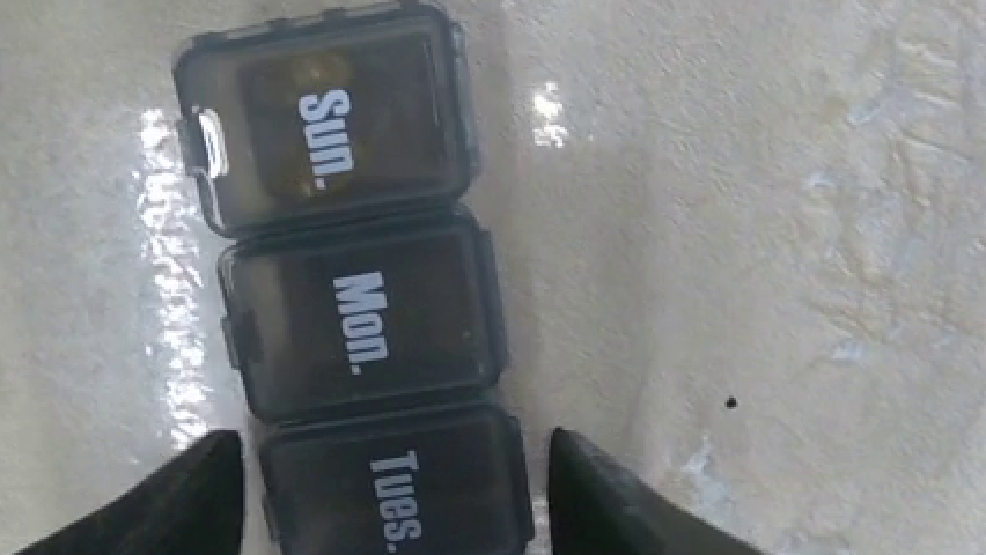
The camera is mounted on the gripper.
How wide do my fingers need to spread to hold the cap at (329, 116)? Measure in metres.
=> Just about 0.026 m.
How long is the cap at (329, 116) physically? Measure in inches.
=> My estimate is 1.5 in.
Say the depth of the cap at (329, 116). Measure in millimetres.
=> Its depth is about 122 mm.
